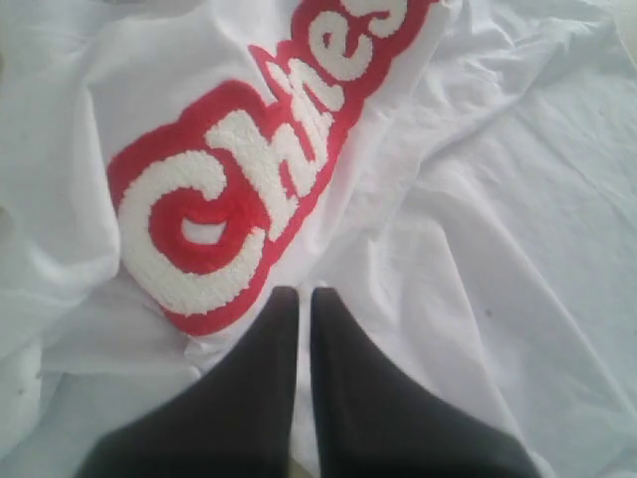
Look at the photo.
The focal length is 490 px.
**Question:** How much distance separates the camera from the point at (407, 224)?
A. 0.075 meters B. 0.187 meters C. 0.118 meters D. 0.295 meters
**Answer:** D

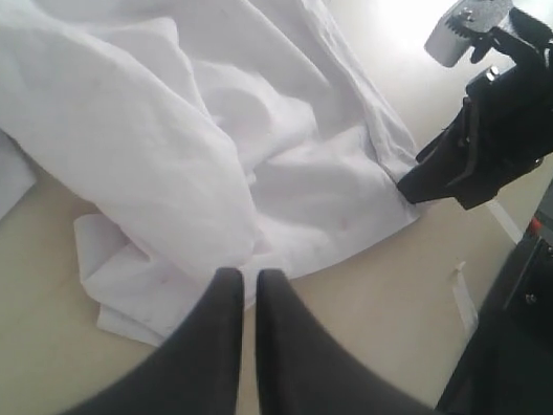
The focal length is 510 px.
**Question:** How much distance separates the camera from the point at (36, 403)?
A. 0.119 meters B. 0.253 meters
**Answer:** B

